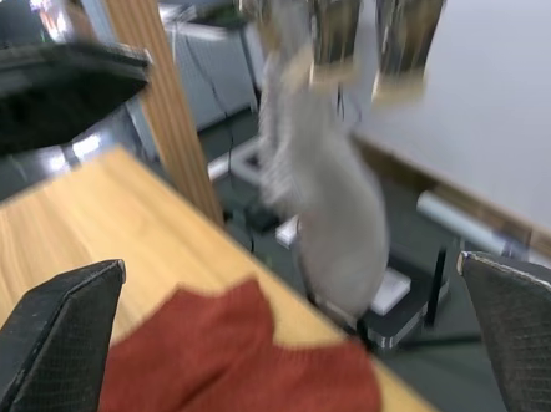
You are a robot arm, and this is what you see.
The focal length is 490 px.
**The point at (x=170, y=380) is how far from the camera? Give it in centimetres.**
30.6

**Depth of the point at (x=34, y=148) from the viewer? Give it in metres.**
0.152

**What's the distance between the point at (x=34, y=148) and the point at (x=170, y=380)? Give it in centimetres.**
20.2

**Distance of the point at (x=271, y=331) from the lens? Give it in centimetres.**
32.8

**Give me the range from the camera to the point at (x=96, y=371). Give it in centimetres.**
8.5

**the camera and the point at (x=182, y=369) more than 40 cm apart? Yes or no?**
no

